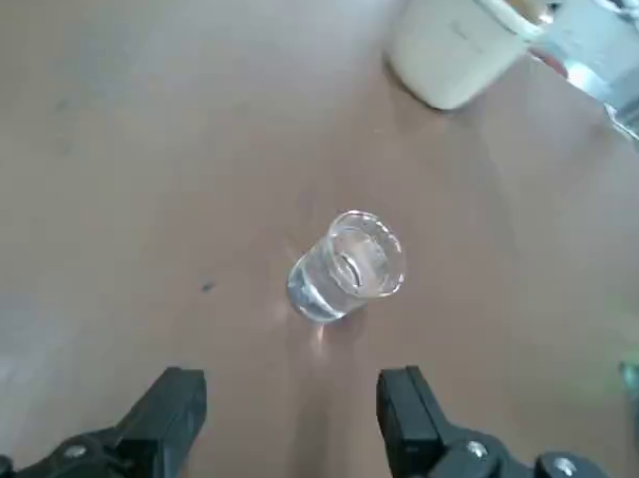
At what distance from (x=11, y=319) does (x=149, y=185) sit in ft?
0.39

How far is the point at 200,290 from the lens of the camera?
0.27 m

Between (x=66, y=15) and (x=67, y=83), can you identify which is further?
(x=66, y=15)

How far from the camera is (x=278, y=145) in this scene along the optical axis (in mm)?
362

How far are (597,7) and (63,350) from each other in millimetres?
2919

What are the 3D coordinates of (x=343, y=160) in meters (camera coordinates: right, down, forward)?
(0.023, -0.075, 0.394)

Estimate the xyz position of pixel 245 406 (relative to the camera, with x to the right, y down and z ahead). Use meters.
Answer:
(-0.046, 0.105, 0.253)

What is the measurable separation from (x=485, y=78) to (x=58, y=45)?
416mm

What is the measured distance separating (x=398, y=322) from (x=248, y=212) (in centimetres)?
15.2

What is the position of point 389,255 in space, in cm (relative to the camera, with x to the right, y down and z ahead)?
(4.8, 1.2, 27.9)

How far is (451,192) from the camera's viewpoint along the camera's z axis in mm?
454

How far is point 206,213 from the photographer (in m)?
0.30

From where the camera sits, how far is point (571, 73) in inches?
95.15

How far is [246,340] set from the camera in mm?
271

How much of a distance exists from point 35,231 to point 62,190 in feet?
0.11

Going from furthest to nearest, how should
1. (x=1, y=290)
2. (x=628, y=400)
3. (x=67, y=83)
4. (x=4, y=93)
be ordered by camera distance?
(x=628, y=400), (x=67, y=83), (x=4, y=93), (x=1, y=290)

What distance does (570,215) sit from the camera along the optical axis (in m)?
0.56

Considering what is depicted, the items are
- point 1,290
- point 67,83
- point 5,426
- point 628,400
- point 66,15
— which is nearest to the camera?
point 5,426

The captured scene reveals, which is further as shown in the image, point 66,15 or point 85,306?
point 66,15

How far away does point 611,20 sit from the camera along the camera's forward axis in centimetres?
223.1

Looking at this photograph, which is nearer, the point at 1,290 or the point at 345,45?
the point at 1,290

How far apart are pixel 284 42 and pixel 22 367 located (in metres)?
0.37

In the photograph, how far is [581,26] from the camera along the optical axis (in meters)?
2.30
